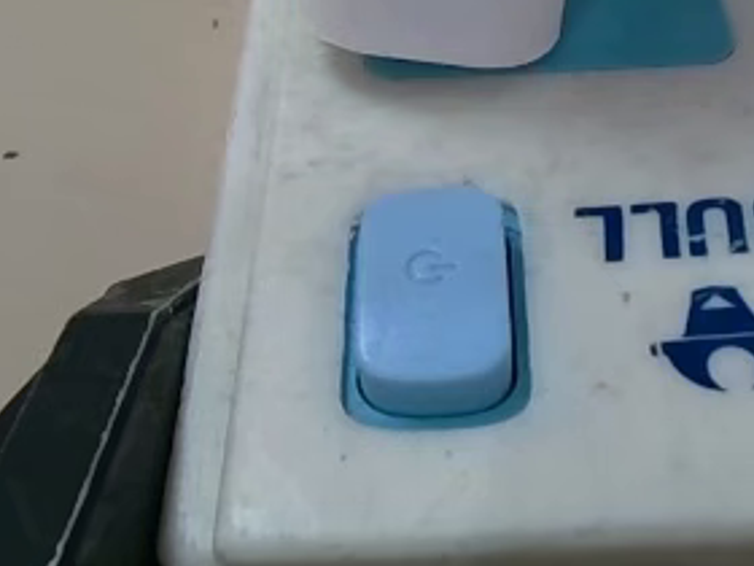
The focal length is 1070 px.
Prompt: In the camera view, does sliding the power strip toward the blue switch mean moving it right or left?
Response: Left

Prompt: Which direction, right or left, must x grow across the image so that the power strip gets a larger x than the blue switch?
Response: Right

